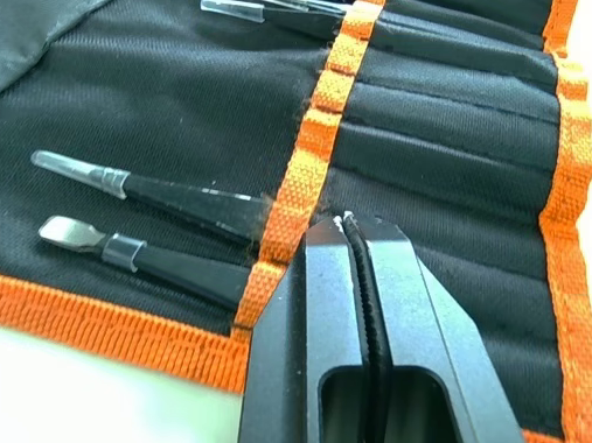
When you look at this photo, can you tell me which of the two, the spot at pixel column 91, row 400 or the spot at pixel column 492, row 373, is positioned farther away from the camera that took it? spot at pixel column 91, row 400
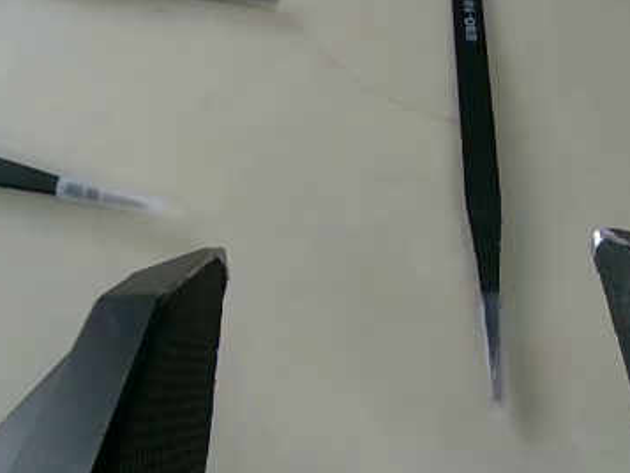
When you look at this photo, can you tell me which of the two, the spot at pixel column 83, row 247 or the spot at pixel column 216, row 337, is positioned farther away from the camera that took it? spot at pixel column 83, row 247
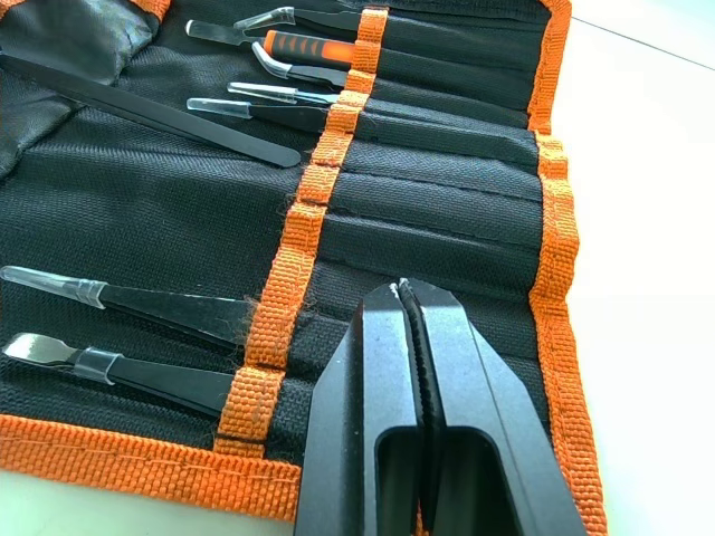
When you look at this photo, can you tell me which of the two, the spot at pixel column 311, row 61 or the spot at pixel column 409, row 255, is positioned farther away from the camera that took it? spot at pixel column 311, row 61
